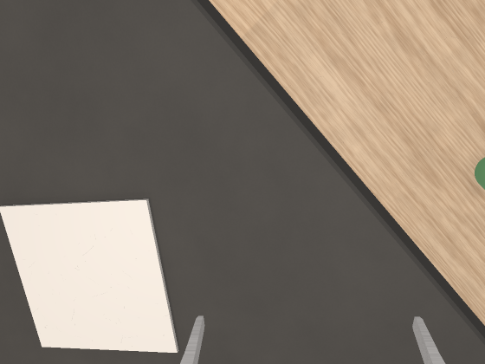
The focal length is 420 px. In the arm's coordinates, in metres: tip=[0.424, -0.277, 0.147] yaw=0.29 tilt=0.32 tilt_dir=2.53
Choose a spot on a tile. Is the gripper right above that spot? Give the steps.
Tile: pixel (92, 275)
Where the gripper would land: (329, 231)
Error right in the picture ≈ -0.148 m
Error up in the picture ≈ -0.041 m
Picture right, in the arm's axes = (cos(yaw), sin(yaw)) = (cos(0.29), sin(0.29)) = (0.958, 0.286)
Picture up, in the arm's axes = (-sin(yaw), cos(yaw)) = (-0.286, 0.958)
Move = error right * picture right + error up * picture up = -0.148 * (0.958, 0.286) + (-0.041) * (-0.286, 0.958) = (-0.130, -0.082) m
Goal = tip + move = (0.424, -0.277) + (-0.130, -0.082) = (0.294, -0.359) m
Length of the move = sqrt((-0.130)^2 + (-0.082)^2) = 0.154 m
Lined up (within 0.02 m)? 0.154 >= 0.02, so no
